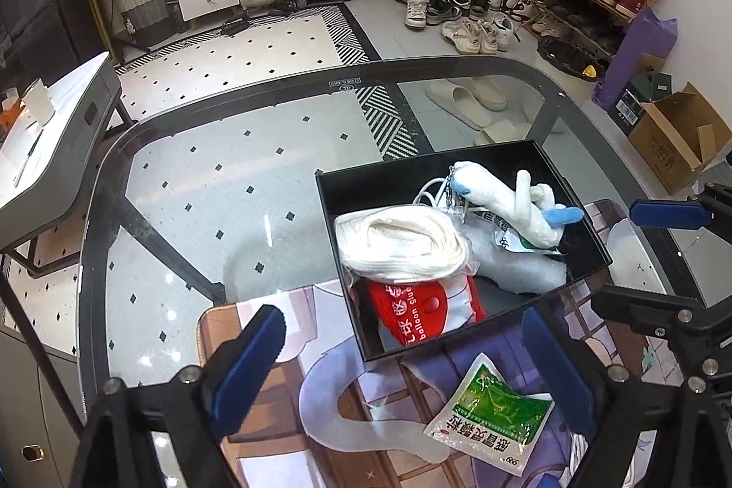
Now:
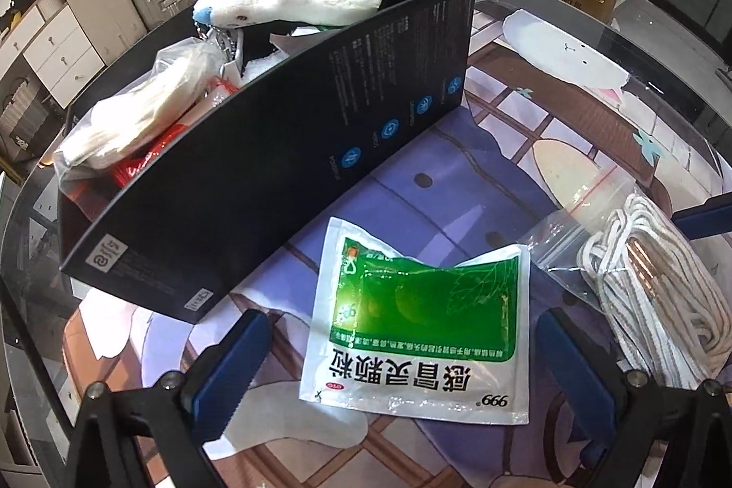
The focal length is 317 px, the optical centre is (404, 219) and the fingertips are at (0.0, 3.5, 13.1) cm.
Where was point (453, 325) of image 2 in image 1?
[513, 421]
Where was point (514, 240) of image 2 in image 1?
[550, 392]
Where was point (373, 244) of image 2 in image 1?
[494, 372]
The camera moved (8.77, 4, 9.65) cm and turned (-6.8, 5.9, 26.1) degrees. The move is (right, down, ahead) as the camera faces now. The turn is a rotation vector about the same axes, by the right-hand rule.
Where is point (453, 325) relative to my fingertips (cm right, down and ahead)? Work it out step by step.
In image 1: (513, 421)
Lens distortion: too large to triangulate
Depth: about 10.2 cm
Right of the camera: about 1.7 cm
Down from the camera: about 3.6 cm
Offset = (right, down, depth) - fingertips = (1.7, 3.6, 10.2) - (0.0, 3.5, 13.1) = (1.7, 0.1, -2.9) cm
Is that point where the fingertips would close? maybe
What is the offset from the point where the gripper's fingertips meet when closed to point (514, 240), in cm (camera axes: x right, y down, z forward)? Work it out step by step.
In image 1: (550, 392)
Lens distortion: too large to triangulate
Depth: about 12.5 cm
Right of the camera: about 4.5 cm
Down from the camera: about 0.9 cm
Offset = (right, down, depth) - fingertips = (4.5, 0.9, 12.5) - (0.0, 3.5, 13.1) = (4.5, -2.6, -0.6) cm
Is that point where the fingertips would close? no
